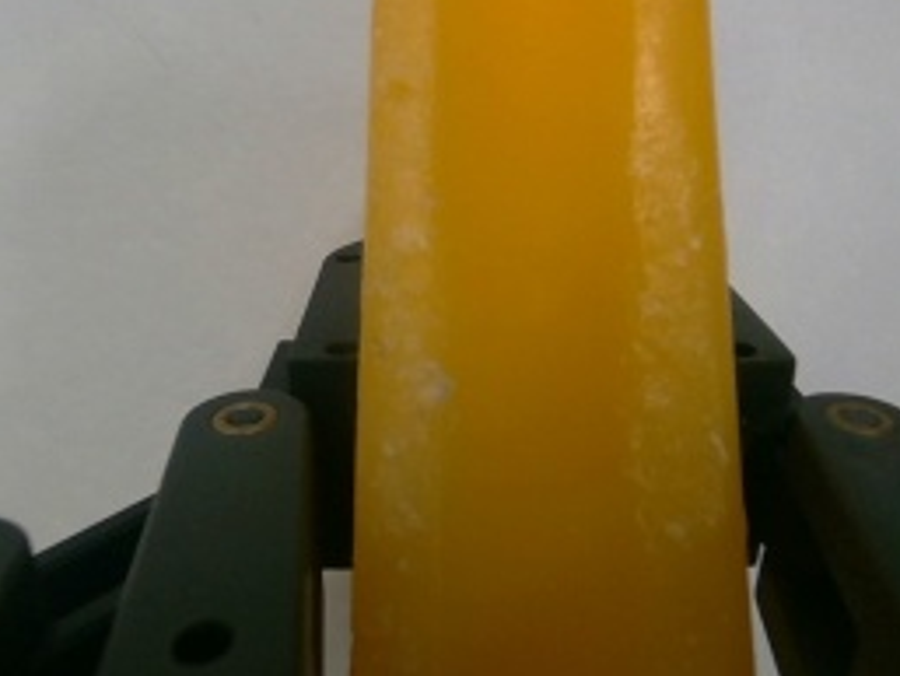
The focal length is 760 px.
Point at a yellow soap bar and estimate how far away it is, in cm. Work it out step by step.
Position in the image: (555, 548)
Opposite edges: (365, 318), (726, 318)
Size in pixels = 726 − 365 = 361 px
Actual size ≈ 3.6 cm
Depth = focal length × actual size / size in pixels = 760 × 3.6 / 361 = 7.6 cm
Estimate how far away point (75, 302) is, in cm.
13.1
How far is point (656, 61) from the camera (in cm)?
8.0
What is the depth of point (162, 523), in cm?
6.5
